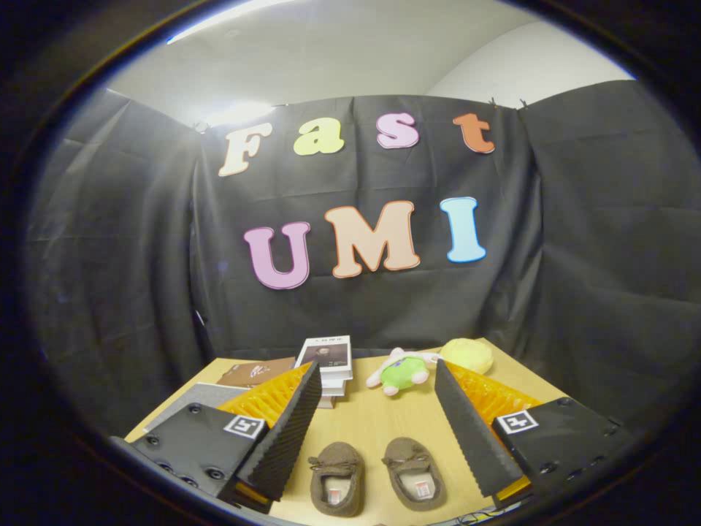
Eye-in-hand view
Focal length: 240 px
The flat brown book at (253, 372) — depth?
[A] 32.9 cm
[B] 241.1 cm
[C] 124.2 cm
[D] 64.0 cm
[D] 64.0 cm

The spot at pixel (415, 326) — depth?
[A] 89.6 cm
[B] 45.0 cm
[A] 89.6 cm

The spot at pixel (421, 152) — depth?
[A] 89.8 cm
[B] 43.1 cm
[A] 89.8 cm

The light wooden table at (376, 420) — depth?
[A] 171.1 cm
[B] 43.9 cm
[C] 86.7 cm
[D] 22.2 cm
[B] 43.9 cm

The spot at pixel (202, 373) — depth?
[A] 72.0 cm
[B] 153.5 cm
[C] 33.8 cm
[A] 72.0 cm

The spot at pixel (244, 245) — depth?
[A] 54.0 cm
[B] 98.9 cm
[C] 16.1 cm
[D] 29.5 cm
[B] 98.9 cm

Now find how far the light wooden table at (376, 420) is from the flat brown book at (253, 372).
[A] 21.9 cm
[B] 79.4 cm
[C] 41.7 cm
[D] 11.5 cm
[C] 41.7 cm

